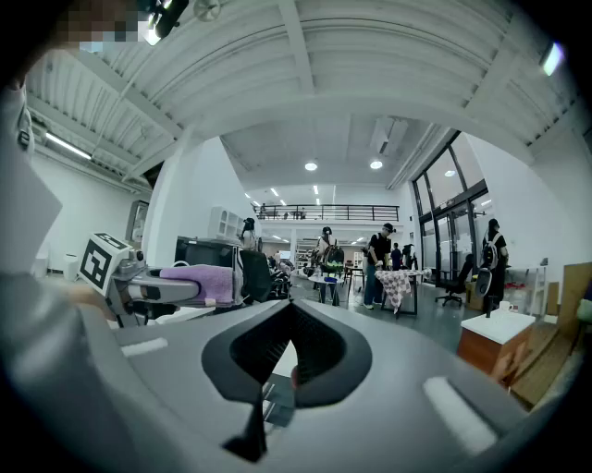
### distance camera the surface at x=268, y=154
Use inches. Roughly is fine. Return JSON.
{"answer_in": 247}

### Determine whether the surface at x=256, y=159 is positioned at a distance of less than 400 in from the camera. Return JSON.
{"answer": true}

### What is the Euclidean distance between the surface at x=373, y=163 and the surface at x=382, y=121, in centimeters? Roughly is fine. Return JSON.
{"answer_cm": 187}

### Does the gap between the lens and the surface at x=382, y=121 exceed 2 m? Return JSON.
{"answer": true}

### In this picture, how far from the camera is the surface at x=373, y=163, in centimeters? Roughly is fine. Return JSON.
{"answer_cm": 511}

